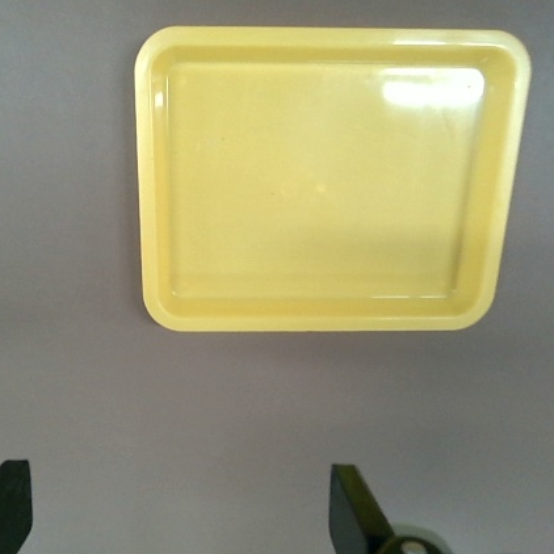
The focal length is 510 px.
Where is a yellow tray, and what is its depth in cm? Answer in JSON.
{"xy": [149, 170], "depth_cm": 44.2}
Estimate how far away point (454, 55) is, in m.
0.440
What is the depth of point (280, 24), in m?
0.435
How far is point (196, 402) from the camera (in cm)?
53.8
